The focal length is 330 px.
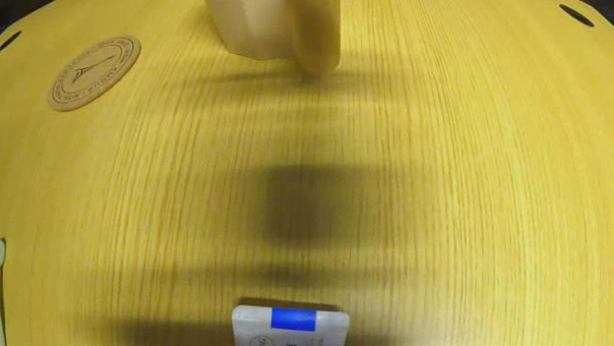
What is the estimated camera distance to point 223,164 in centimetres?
16.8

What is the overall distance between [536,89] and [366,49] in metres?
0.127

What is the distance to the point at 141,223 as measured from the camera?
0.508 ft

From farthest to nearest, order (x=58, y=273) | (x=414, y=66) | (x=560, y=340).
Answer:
(x=414, y=66)
(x=58, y=273)
(x=560, y=340)

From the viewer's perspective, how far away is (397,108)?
17.9 cm

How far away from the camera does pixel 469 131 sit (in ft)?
0.565

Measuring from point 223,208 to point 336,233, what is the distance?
5.7cm

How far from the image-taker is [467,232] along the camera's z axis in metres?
0.144

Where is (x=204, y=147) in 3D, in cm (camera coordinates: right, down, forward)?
(-5.5, -1.8, 17.3)

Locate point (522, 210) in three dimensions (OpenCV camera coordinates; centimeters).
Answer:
(11.6, 1.5, 14.9)

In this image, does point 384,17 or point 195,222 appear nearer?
point 195,222

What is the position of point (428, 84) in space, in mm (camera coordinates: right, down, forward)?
(73, -66, 188)

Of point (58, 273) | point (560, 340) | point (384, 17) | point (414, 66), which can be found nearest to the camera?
point (560, 340)

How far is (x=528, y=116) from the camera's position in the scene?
17.9 cm

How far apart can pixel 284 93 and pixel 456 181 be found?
0.359 ft

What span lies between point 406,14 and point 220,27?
0.465 ft

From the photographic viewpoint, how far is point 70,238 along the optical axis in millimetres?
154

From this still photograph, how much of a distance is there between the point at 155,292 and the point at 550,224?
21.6 cm

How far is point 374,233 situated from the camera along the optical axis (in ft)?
0.479

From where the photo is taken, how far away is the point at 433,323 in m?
0.124

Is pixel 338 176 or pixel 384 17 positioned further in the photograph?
pixel 384 17

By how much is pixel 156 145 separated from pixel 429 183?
15.1cm

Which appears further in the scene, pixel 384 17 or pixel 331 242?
pixel 384 17
